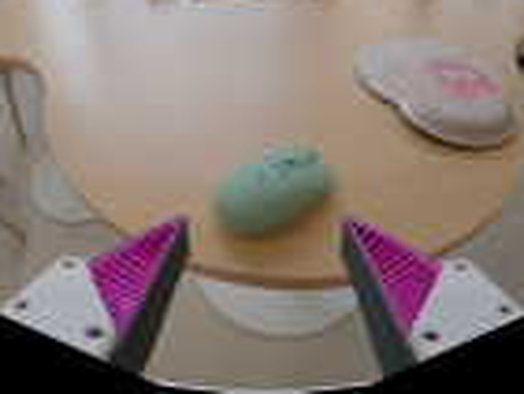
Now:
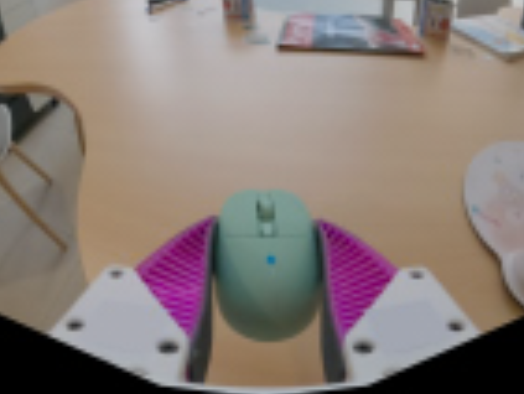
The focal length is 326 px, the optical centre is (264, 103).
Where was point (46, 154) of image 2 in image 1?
out of view
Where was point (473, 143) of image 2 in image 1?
[362, 40]
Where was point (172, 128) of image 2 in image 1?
[114, 58]
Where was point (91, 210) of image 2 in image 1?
[56, 122]
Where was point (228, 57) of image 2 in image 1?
[152, 9]
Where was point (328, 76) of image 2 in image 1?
[237, 10]
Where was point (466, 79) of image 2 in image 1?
[356, 3]
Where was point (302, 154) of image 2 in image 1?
[221, 57]
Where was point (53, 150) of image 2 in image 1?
out of view
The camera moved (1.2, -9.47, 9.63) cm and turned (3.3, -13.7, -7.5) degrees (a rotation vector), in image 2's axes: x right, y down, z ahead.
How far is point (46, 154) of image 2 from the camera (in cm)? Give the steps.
Same point in image 1: out of view, so can't triangulate
Depth by eye ≈ 156.0 cm
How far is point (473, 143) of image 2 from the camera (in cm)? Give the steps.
Same point in image 1: (362, 40)
Lens distortion: too large to triangulate
Depth by eye ≈ 34.8 cm
